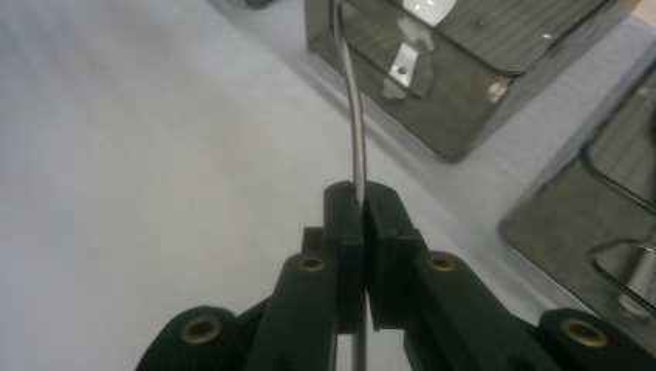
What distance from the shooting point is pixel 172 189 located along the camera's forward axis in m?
0.203

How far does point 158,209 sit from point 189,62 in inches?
4.77

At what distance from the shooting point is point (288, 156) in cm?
21.6

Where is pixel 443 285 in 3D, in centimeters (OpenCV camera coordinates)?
(2.2, 1.8, 6.2)

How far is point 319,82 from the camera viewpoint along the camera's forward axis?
246mm

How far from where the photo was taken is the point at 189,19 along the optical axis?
276mm

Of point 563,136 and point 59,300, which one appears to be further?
point 563,136

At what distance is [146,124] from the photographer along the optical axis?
226 mm

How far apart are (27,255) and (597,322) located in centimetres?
24.7

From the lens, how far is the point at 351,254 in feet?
0.242

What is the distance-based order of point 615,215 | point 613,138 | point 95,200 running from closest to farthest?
point 615,215 < point 95,200 < point 613,138

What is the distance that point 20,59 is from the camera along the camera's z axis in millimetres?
252

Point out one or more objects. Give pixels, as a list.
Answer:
- slim silver metal utensil (355, 116)

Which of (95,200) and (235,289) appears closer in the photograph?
(235,289)

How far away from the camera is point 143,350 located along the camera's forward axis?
6.41 inches

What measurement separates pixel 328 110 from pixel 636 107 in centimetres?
22.1

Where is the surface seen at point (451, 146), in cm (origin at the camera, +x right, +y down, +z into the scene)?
(7.5, -2.5, 20.1)

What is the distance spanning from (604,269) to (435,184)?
90 mm
